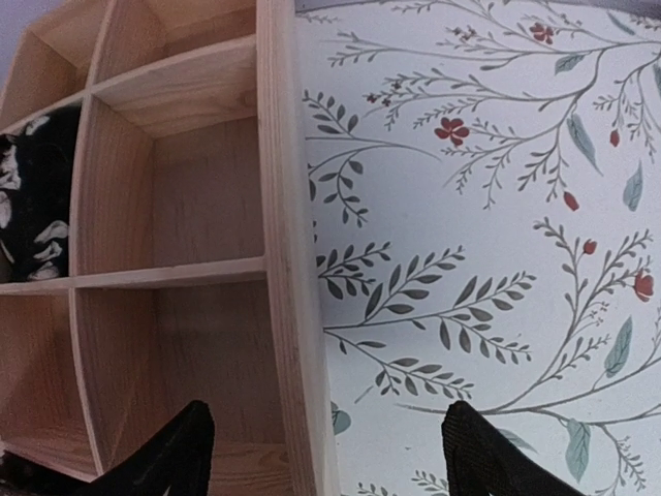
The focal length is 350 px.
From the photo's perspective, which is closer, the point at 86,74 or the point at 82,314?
the point at 82,314

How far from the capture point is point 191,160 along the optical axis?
0.159 meters

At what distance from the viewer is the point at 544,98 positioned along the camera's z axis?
0.145 meters

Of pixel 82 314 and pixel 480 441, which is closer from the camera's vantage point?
pixel 480 441

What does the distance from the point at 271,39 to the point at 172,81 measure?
0.043m

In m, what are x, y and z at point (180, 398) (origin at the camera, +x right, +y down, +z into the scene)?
(-0.069, 0.073, 0.146)

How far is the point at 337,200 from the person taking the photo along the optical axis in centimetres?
15.0

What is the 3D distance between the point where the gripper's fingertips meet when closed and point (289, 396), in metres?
0.016

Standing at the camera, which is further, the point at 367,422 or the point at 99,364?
the point at 367,422

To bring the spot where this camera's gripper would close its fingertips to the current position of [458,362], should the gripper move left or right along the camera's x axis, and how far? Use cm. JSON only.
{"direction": "right", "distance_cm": 5.5}

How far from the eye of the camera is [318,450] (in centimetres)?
9.2

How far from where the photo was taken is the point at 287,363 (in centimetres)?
9.0

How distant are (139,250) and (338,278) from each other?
0.090 metres

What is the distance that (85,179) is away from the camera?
0.109 meters

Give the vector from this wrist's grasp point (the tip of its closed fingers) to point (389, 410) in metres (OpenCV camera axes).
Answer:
(0.026, 0.019, 0.043)

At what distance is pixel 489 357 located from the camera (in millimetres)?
134

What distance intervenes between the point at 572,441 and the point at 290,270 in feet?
0.520

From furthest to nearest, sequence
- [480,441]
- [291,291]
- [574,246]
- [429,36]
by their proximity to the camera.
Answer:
[429,36]
[574,246]
[291,291]
[480,441]

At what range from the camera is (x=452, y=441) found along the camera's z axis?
0.087 meters

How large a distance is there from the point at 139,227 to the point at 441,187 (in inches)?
5.34

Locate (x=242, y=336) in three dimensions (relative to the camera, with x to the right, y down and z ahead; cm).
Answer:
(-3.7, 4.0, 14.6)

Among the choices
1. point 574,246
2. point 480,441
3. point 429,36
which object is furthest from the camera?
point 429,36

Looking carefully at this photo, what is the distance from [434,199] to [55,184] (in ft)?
0.508

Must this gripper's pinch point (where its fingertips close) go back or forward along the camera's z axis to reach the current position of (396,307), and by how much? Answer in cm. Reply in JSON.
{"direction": "forward", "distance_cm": 4.8}

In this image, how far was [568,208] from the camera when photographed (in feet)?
0.450

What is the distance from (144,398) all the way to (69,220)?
80 millimetres

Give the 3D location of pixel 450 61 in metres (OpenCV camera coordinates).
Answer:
(0.061, -0.090, 0.152)
